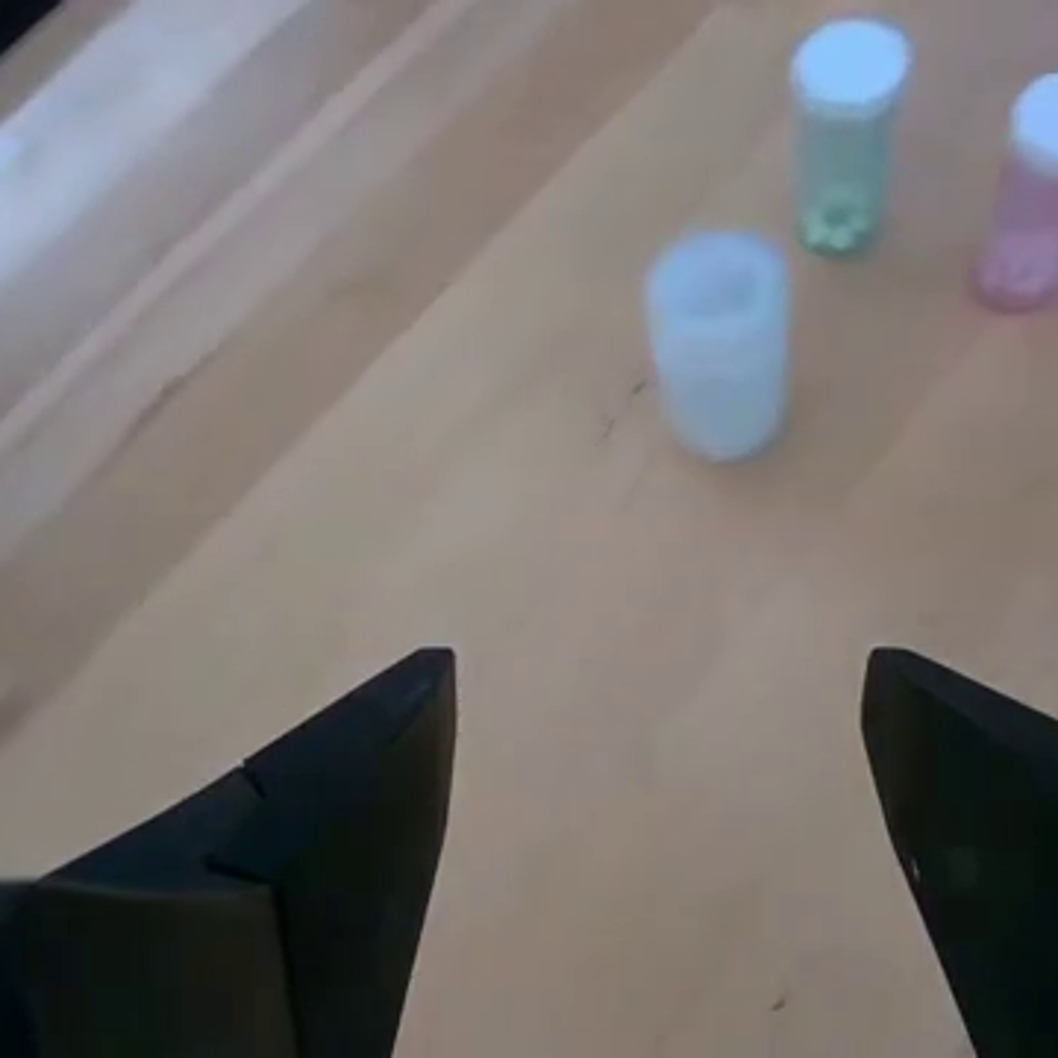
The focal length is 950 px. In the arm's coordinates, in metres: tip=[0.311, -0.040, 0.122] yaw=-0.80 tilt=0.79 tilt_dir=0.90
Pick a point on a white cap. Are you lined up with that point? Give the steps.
White cap: at (850, 63)
Where the gripper would land, going straight down: (683, 844)
Error right in the image ≈ 0.049 m
Error up in the image ≈ 0.170 m
Image right, in the arm's axes = (cos(yaw), sin(yaw)) = (cos(-0.80), sin(-0.80)) = (0.697, -0.717)
Image up, in the arm's axes = (-sin(yaw), cos(yaw)) = (0.717, 0.697)
Move = error right × image right + error up × image up = 0.049 × (0.697, -0.717) + 0.170 × (0.717, 0.697) = (0.156, 0.083) m
New position = tip + move = (0.311, -0.040) + (0.156, 0.083) = (0.467, 0.043) m
Distance to move = √(0.156² + 0.083²) = 0.177 m
Lined up (within 0.02 m)? 0.177 ≥ 0.02, so no
